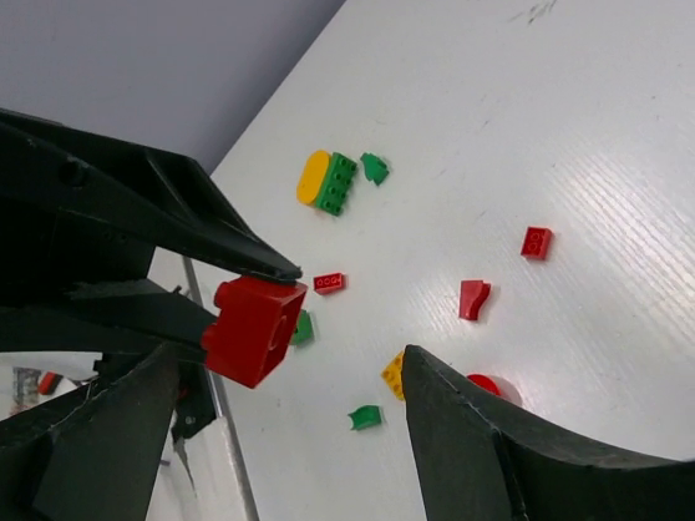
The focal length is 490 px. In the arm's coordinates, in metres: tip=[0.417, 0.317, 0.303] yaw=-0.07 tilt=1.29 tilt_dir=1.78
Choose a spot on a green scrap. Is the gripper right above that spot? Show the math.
Green scrap: at (366, 416)
Going straight down, the gripper lands at: (580, 404)
Error right in the image: about -0.181 m
Error up in the image: about -0.002 m
Image right, in the arm's axes = (cos(yaw), sin(yaw)) = (cos(-0.07), sin(-0.07)) = (0.998, -0.070)
Image up, in the arm's axes = (-sin(yaw), cos(yaw)) = (0.070, 0.998)
Move = error right * image right + error up * image up = -0.181 * (0.998, -0.070) + (-0.002) * (0.070, 0.998) = (-0.181, 0.011) m
New position = tip + move = (0.417, 0.317) + (-0.181, 0.011) = (0.236, 0.328) m
Distance to move = sqrt((-0.181)^2 + 0.011^2) = 0.181 m
Lined up (within 0.02 m)? 0.181 >= 0.02, so no
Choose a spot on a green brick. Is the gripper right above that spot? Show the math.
Green brick: at (336, 183)
Going straight down, the gripper lands at: (580, 404)
Error right in the image: about -0.202 m
Error up in the image: about 0.246 m
Image right, in the arm's axes = (cos(yaw), sin(yaw)) = (cos(-0.07), sin(-0.07)) = (0.998, -0.070)
Image up, in the arm's axes = (-sin(yaw), cos(yaw)) = (0.070, 0.998)
Move = error right * image right + error up * image up = -0.202 * (0.998, -0.070) + 0.246 * (0.070, 0.998) = (-0.184, 0.260) m
New position = tip + move = (0.417, 0.317) + (-0.184, 0.260) = (0.233, 0.577) m
Distance to move = sqrt((-0.184)^2 + 0.260^2) = 0.319 m
Lined up (within 0.02 m)? 0.319 >= 0.02, so no
